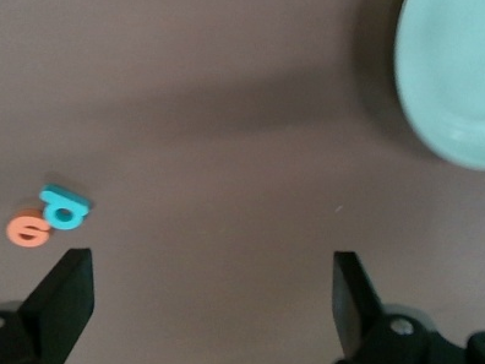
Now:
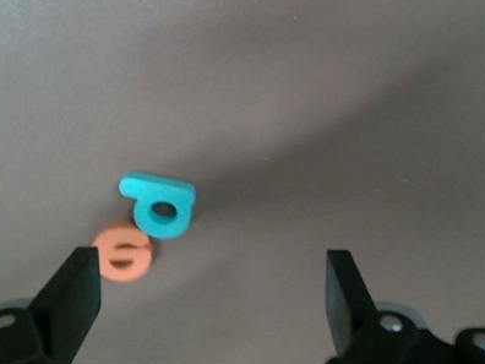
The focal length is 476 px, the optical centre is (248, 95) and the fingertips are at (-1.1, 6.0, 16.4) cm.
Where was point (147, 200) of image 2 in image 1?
[56, 205]
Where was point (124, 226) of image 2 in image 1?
[35, 216]
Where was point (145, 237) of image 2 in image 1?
[47, 225]
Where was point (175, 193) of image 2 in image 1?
[75, 206]
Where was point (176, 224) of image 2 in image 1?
[70, 223]
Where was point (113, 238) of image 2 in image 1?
[26, 221]
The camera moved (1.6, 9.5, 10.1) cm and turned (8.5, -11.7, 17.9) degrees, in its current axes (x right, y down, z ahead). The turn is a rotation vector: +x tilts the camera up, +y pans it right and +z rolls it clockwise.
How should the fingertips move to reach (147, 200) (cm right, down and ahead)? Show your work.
Same point in image 1: (56, 205)
Lens distortion: small
Corrected for the turn = (56, 205) rotated by (-8.5, 11.7, -17.9) degrees = (206, 314)
Shift in y = 314 − 200 = 114 px
Pixels from centre = 314 − 95 = 219 px
Depth = (focal length × move down − pixels from centre × move ahead) ÷ shift = (476 × 9.5 − 219 × 10.1) ÷ 114 = (4522 − 2211.9) ÷ 114 = 2310.1 ÷ 114 = 20.3 cm
Right of the camera = (x − centre x) × depth ÷ focal length = (147 − 248) × 20.3 ÷ 476 = -4.3 cm
Down from the camera = (y − centre y) × depth ÷ focal length = (200 − 95) × 20.3 ÷ 476 = 4.5 cm
From the fingertips = (right, down, depth) − fingertips = (-4.3, 4.5, 20.3) − (-1.1, 6.0, 16.4) = (-3.2, -1.5, 3.9) cm
Would the fingertips close on that exact spot? no
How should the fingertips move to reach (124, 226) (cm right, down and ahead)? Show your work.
Same point in image 1: (35, 216)
Lens distortion: small
Corrected for the turn = (35, 216) rotated by (-8.5, 11.7, -17.9) degrees = (190, 330)
Shift in y = 330 − 226 = 104 px
Pixels from centre = 330 − 95 = 235 px
Depth = (focal length × move down − pixels from centre × move ahead) ÷ shift = (476 × 9.5 − 235 × 10.1) ÷ 104 = (4522 − 2373.5) ÷ 104 = 2148.5 ÷ 104 = 20.7 cm
Right of the camera = (x − centre x) × depth ÷ focal length = (124 − 248) × 20.7 ÷ 476 = -5.4 cm
Down from the camera = (y − centre y) × depth ÷ focal length = (226 − 95) × 20.7 ÷ 476 = 5.7 cm
From the fingertips = (right, down, depth) − fingertips = (-5.4, 5.7, 20.7) − (-1.1, 6.0, 16.4) = (-4.3, -0.3, 4.3) cm
Would the fingertips close on that exact spot? no
